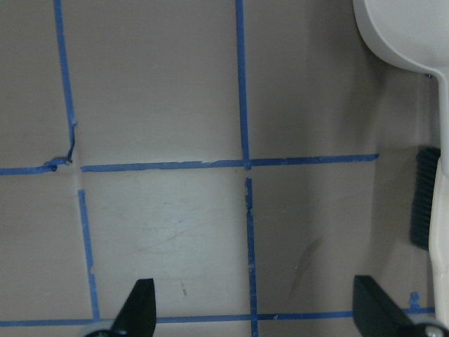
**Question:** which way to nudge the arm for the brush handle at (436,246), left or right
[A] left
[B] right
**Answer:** [B]

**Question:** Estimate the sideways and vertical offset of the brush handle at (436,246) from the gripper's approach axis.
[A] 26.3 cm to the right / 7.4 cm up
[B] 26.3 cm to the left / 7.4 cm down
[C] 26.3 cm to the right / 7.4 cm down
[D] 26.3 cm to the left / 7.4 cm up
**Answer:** [C]

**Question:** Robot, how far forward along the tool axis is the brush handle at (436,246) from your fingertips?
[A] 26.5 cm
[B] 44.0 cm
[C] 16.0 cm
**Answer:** [A]

